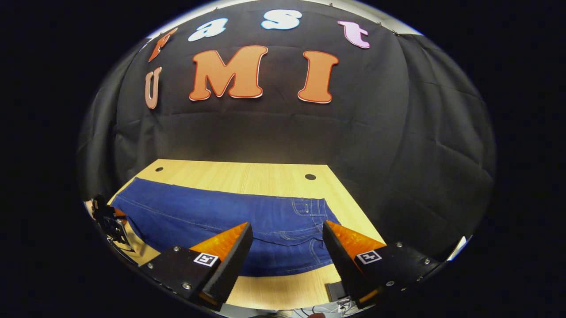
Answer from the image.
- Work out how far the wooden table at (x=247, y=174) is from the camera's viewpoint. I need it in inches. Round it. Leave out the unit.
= 23
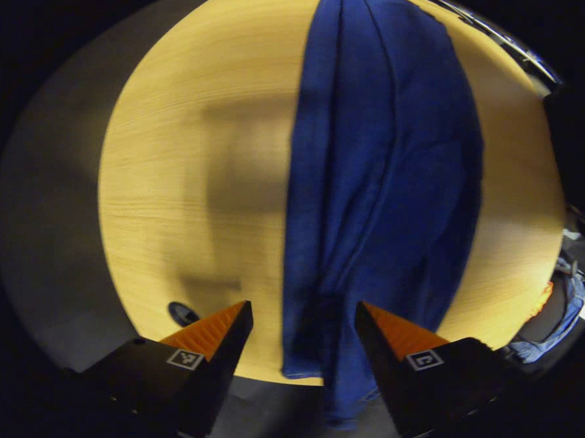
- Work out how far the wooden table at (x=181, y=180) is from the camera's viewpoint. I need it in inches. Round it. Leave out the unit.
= 8
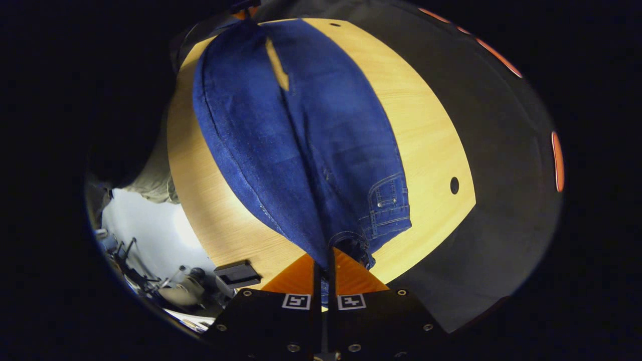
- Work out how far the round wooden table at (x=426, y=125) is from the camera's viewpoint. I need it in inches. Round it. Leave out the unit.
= 12
